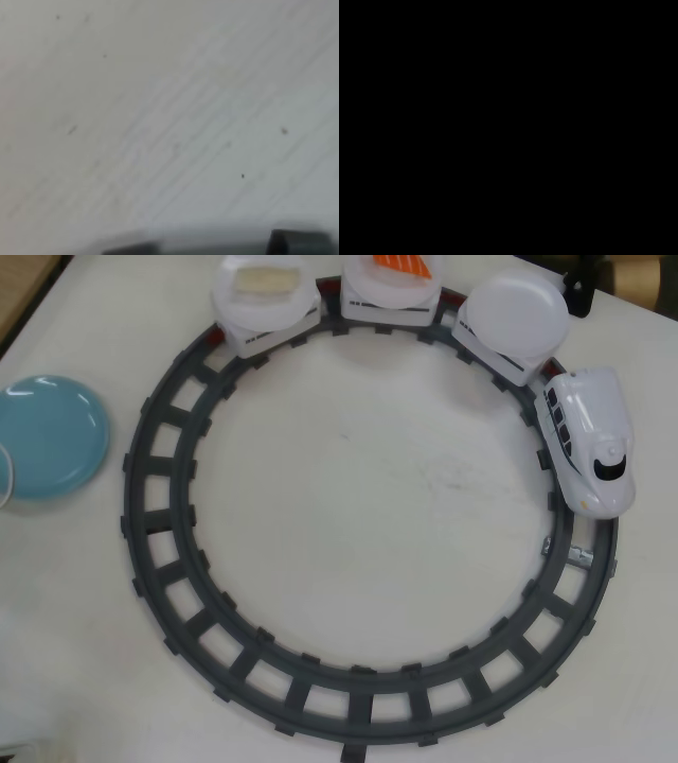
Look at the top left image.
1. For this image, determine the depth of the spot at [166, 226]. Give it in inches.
6 inches
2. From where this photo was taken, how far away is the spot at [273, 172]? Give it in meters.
0.17 meters
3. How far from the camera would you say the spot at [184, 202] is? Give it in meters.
0.16 meters
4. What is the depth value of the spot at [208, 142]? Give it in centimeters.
16 centimeters
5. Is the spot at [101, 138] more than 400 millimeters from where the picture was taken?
no
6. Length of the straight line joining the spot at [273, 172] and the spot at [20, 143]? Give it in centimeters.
11 centimeters
